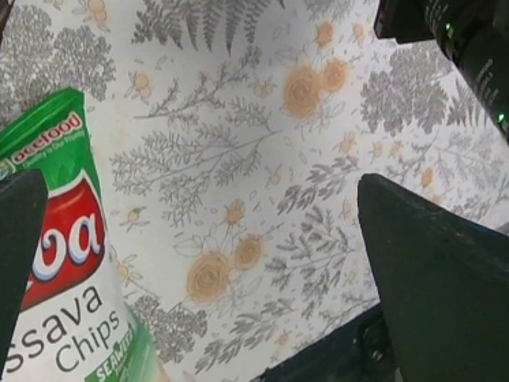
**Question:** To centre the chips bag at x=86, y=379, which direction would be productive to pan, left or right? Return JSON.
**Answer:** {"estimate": "left"}

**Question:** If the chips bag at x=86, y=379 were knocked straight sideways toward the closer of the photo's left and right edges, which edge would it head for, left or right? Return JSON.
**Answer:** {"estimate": "left"}

